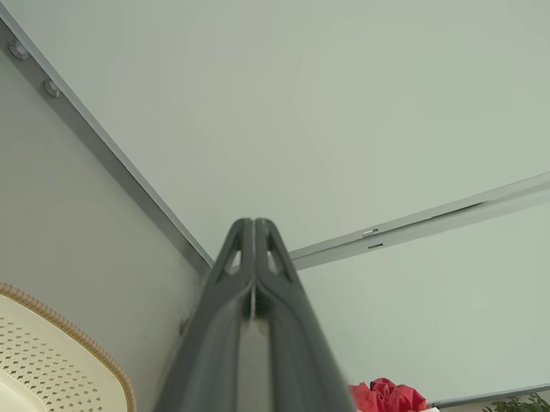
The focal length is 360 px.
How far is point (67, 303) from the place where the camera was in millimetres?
567

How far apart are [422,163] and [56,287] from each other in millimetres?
717

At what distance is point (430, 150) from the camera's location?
72.1 cm

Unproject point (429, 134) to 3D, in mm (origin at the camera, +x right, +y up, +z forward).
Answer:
(291, 136, 698)

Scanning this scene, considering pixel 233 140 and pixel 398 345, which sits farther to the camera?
pixel 398 345

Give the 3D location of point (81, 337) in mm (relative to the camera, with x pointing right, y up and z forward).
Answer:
(-231, -158, 401)

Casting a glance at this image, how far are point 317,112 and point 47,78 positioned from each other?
54.9cm

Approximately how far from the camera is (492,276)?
95.3 centimetres

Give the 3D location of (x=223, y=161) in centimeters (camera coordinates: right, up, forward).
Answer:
(-10.6, 9.4, 73.1)

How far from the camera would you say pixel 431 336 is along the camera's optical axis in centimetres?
112.9

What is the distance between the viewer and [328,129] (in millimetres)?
689

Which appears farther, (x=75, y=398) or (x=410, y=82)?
(x=410, y=82)

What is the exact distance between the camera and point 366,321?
1087mm

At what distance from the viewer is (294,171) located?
74.9cm

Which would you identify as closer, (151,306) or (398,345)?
(151,306)

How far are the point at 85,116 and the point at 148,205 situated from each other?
0.261 metres

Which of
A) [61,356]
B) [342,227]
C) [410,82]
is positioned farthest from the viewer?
[342,227]

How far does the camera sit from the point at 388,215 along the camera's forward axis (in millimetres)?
827

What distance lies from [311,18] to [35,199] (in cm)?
54.8

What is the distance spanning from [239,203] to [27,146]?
0.430 m

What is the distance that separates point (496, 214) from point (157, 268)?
0.779 m

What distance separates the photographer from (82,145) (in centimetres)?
72.0

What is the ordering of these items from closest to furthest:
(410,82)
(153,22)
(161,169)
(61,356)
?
(61,356) → (153,22) → (410,82) → (161,169)
